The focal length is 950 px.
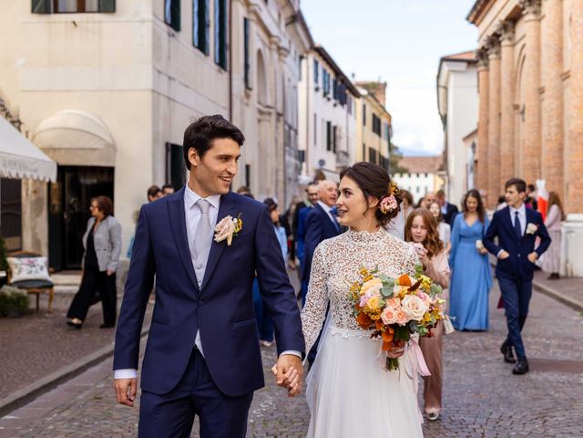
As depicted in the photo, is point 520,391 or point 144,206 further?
point 520,391

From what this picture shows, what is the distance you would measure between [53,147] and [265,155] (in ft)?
55.7

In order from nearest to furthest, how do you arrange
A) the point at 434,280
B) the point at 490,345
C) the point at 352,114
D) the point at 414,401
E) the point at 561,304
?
1. the point at 414,401
2. the point at 434,280
3. the point at 490,345
4. the point at 561,304
5. the point at 352,114

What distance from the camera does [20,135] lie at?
15.3 metres

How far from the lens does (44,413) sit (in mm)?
7902

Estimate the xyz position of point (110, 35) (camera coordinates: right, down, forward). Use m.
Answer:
(-3.52, -3.58, 18.47)

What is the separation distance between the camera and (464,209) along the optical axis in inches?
548

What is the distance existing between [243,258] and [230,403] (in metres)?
0.62

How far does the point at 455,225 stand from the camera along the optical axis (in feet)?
44.9

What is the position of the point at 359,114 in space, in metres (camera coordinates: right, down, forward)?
(5.61, -8.63, 78.38)

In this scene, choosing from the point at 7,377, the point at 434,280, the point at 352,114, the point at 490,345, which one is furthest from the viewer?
the point at 352,114

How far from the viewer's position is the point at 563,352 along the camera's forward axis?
437 inches

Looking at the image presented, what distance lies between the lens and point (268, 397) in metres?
8.44

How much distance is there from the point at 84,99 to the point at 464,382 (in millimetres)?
11795

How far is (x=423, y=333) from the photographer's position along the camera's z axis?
4723 mm

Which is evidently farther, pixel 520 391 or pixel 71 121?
pixel 71 121

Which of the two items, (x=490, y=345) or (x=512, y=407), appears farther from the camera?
(x=490, y=345)

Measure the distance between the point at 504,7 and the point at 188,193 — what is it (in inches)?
1330

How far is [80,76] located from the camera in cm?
1866

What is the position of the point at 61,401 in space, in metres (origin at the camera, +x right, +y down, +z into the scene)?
(-2.03, 1.61, 8.38)

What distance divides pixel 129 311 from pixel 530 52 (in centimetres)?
2806

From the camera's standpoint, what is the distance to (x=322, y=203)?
916 cm

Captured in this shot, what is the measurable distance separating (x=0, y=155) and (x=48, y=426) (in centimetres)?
632
